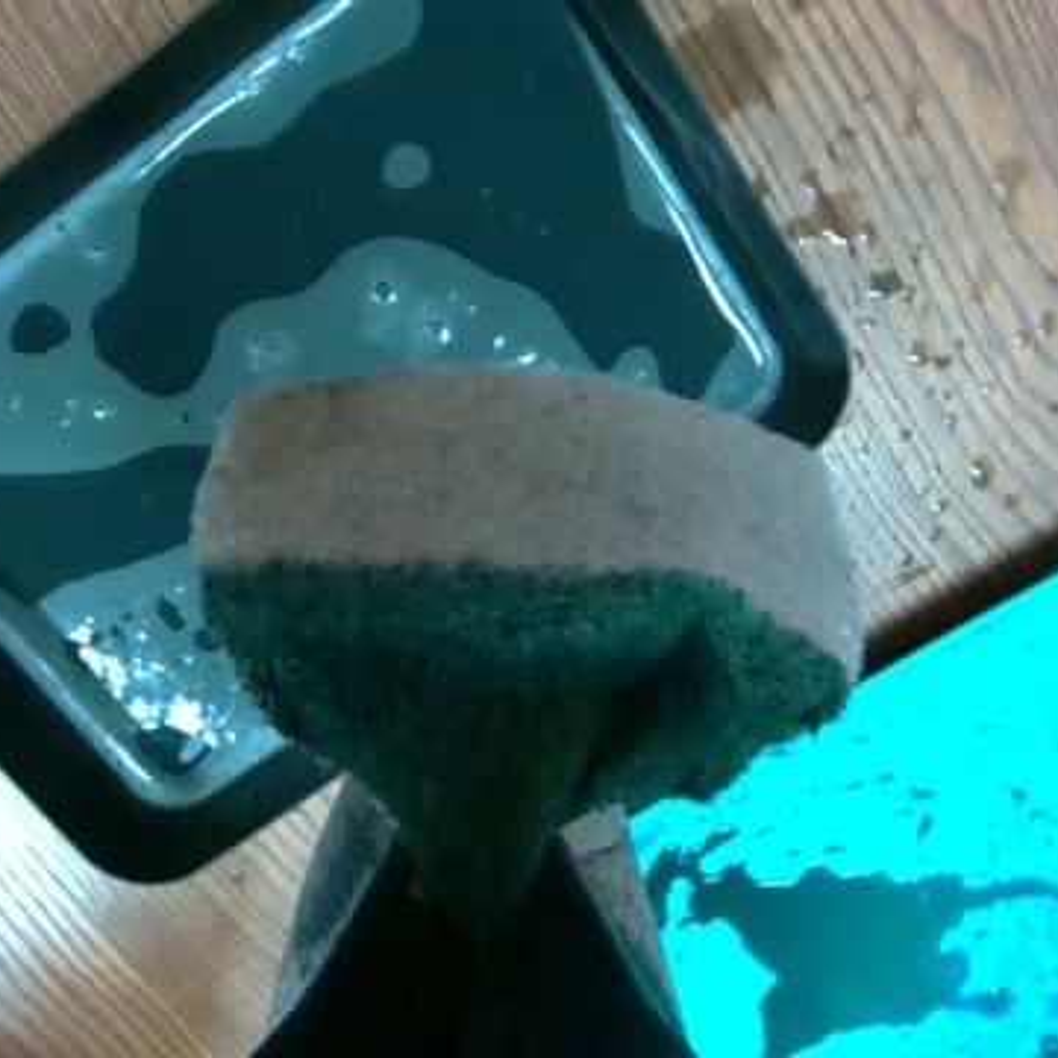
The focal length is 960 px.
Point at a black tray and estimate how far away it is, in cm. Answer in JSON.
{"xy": [465, 157], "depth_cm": 27.8}
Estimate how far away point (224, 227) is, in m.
0.280
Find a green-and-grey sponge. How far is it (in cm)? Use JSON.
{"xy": [533, 606], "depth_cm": 6.6}
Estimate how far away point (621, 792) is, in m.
0.079
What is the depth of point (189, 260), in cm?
28.2
